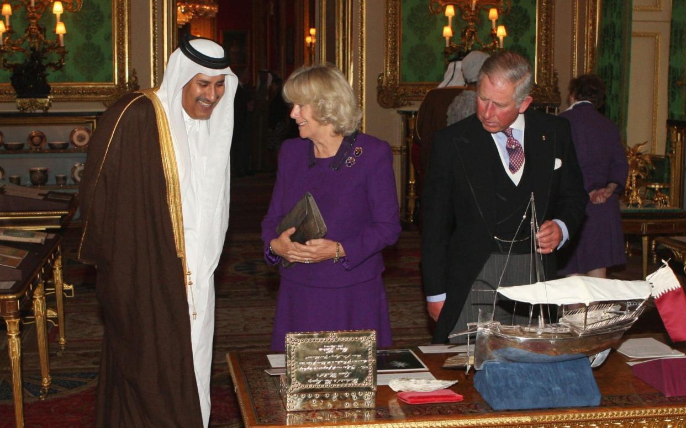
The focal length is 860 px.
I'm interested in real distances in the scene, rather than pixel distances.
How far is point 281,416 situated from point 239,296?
481 cm

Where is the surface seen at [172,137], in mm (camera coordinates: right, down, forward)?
(-614, -275, 3080)

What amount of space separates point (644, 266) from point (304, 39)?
11.5 m

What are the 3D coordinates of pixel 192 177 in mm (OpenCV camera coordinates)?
(-572, -140, 3262)

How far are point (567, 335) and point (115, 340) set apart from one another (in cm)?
160

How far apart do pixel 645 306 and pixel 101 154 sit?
1841mm

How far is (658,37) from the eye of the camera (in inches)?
408

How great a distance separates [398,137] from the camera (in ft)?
35.5

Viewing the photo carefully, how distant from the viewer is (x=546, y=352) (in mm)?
2400

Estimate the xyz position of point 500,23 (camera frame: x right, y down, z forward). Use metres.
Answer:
(2.03, -2.46, 11.10)

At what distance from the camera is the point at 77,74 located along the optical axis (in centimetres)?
1033

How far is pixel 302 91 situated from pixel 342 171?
1.12 feet

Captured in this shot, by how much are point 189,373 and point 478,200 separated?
1.22m

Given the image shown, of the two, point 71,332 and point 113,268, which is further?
point 71,332

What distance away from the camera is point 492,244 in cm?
312

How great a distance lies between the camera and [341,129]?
3.26 metres

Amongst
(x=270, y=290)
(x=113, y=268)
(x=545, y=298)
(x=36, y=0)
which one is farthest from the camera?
(x=36, y=0)

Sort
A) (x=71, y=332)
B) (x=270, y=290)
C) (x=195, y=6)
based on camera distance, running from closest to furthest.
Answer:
(x=71, y=332) → (x=270, y=290) → (x=195, y=6)

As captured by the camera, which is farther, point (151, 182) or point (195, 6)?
point (195, 6)

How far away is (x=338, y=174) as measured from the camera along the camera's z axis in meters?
3.29

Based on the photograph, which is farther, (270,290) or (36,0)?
(36,0)

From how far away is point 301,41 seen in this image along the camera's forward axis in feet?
58.3

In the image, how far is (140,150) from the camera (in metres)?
3.01
